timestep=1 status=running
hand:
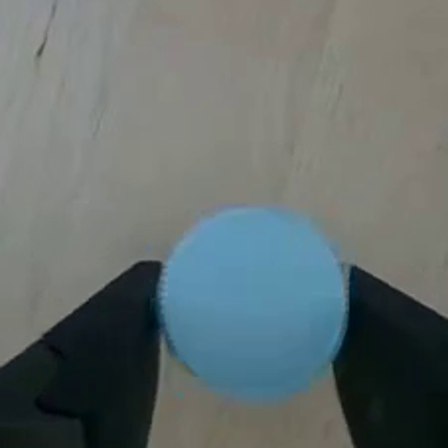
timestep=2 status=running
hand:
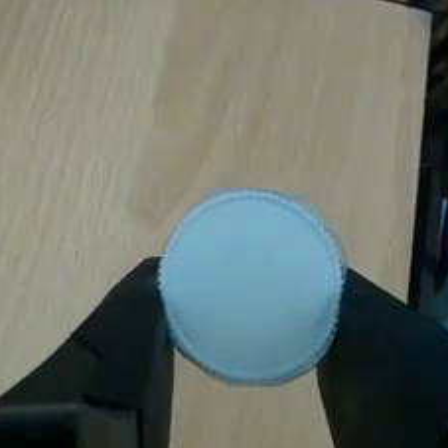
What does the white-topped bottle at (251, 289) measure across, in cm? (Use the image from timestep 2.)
2.6 cm.
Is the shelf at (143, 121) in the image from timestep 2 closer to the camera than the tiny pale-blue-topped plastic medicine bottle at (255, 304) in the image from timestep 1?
No.
